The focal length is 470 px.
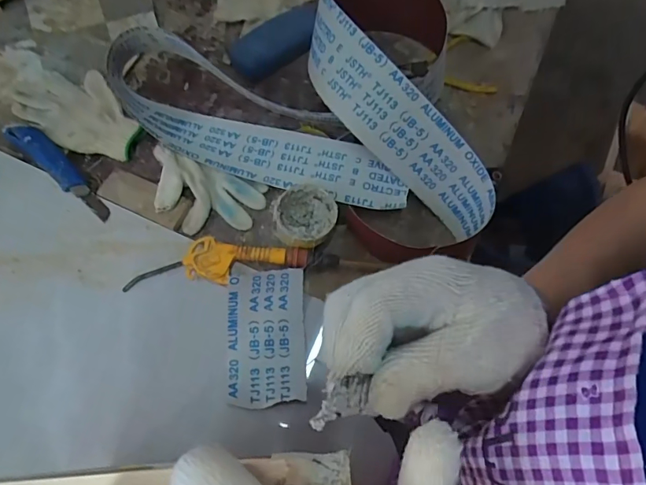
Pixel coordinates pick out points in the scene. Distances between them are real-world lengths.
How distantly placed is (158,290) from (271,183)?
0.203m

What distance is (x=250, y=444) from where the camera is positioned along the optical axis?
0.515 meters

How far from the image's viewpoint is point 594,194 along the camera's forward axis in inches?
44.58

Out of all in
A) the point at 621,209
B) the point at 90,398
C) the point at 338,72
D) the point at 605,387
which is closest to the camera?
the point at 605,387

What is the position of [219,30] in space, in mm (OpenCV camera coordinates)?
(-166, -342, 752)

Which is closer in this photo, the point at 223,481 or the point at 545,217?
the point at 223,481

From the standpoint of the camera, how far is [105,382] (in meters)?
0.551

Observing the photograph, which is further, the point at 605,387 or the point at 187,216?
the point at 187,216

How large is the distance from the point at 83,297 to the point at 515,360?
521 millimetres

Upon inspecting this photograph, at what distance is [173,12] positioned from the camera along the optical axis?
75.0cm

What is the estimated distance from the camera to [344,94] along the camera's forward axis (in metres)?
0.600

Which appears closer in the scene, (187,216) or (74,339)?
(74,339)

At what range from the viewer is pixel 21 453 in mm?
503

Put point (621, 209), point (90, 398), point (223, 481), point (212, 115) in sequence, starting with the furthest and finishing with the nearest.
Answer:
point (212, 115)
point (90, 398)
point (621, 209)
point (223, 481)

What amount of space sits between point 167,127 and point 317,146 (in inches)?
8.47

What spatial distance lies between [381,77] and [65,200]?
441 millimetres

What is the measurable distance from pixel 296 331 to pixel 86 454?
0.268m

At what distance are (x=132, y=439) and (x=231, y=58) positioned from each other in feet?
1.797

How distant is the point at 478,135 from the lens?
0.712m

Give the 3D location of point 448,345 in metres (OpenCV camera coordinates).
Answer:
(0.060, 0.049, 0.224)

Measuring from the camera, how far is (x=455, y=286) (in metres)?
0.235

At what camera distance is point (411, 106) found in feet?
1.933

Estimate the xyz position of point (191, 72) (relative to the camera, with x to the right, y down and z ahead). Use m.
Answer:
(-0.200, -0.258, 0.711)
